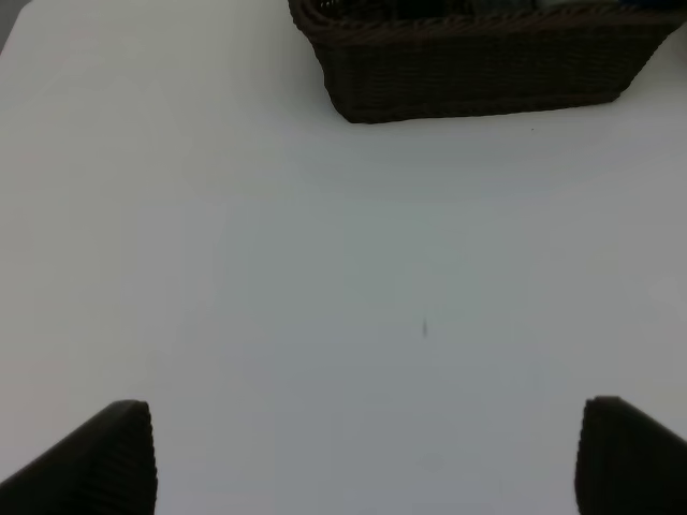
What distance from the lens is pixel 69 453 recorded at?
0.10m

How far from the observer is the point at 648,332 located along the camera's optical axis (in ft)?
1.38

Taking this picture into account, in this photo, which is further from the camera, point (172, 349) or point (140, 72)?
point (140, 72)

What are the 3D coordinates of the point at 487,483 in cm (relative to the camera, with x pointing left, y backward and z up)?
(-7.8, -36.7, -12.4)

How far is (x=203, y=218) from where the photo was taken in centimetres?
47.1

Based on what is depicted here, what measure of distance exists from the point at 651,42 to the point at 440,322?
0.25 metres

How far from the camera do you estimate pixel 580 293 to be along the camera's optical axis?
43.7 centimetres

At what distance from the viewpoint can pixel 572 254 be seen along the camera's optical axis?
45.5 centimetres

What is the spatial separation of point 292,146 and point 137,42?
18.8 cm

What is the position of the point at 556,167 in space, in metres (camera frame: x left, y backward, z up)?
(-0.158, -0.500, 0.071)

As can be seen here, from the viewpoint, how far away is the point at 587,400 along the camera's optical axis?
0.39m

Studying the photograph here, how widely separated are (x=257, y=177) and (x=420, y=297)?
15.8 centimetres

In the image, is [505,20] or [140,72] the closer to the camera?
[505,20]

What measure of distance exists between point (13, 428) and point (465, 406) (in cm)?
26.6

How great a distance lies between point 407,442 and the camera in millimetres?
379

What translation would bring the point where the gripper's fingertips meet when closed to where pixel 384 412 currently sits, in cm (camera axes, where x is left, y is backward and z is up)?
(-1.8, -26.6, -6.0)

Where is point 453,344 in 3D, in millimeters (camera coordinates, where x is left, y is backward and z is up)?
(-66, -415, -53)

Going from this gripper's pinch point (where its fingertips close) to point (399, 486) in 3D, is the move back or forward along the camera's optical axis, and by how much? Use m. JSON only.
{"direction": "forward", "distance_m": 0.242}

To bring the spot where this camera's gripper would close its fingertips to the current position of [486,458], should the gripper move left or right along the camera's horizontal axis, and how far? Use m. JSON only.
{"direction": "right", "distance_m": 0.075}

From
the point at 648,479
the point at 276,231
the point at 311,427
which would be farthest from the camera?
the point at 276,231

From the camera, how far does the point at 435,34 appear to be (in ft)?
1.42

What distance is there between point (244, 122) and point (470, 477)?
0.32m

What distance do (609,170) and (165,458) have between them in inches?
14.75

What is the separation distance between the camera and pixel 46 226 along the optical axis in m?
0.47

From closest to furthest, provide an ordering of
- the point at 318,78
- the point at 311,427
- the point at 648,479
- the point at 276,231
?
the point at 648,479 < the point at 311,427 < the point at 276,231 < the point at 318,78

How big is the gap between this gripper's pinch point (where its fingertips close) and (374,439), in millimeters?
268

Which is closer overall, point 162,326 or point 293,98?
point 162,326
